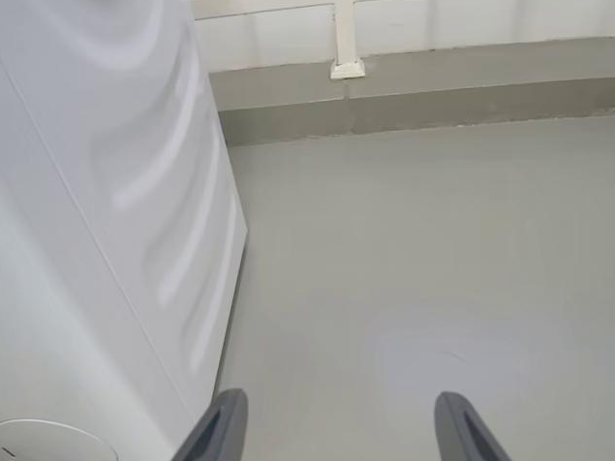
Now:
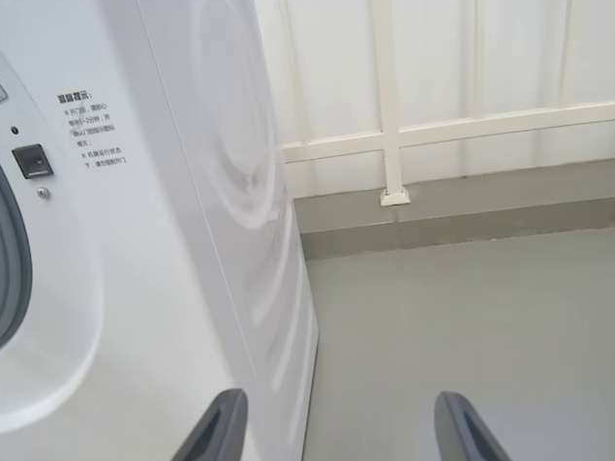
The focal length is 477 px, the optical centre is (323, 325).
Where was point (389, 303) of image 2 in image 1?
[334, 199]
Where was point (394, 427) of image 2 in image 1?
[329, 346]
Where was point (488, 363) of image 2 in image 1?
[444, 271]
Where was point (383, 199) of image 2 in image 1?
[333, 71]
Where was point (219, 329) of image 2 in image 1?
[32, 212]
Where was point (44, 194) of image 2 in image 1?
out of view
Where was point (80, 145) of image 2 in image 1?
out of view
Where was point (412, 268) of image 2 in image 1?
[363, 158]
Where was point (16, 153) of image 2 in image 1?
out of view
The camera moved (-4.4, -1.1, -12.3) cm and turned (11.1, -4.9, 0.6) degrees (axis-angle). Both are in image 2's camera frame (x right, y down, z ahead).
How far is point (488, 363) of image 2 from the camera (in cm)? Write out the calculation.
Same point in image 1: (444, 271)
Lens distortion: small
Corrected for the turn = (444, 271) rotated by (-11.1, 4.9, -0.6) degrees = (488, 362)
Parallax in y = 362 − 363 = -1 px, too small to triangulate
Estimated depth ≈ 72.6 cm
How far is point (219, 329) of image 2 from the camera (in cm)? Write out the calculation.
Same point in image 1: (32, 212)
Lens distortion: small
Corrected for the turn = (32, 212) rotated by (-11.1, 4.9, -0.6) degrees = (91, 312)
Parallax in x = 91 − 219 = -128 px
Pixels from centre = 91 − 323 = -232 px
Depth = (focal length × move right − pixels from centre × move ahead) / parallax = (477 × (-4.4) − (-232) × (-12.3)) / (-128) = (-2098.8 − 2853.6) / (-128) = -4952.4 / (-128) = 38.7 cm
